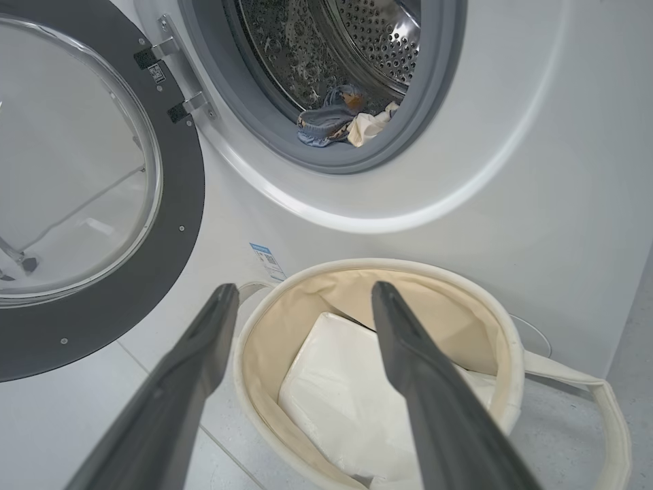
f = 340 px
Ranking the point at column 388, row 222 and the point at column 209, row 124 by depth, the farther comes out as the point at column 209, row 124.
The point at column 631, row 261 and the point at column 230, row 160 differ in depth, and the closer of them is the point at column 631, row 261.
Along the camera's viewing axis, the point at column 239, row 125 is 49.7 cm out.
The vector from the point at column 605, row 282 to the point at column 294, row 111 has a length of 41.9 cm.
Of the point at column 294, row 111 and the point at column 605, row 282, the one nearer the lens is the point at column 605, row 282.
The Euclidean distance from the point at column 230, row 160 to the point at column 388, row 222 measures 28.3 cm.
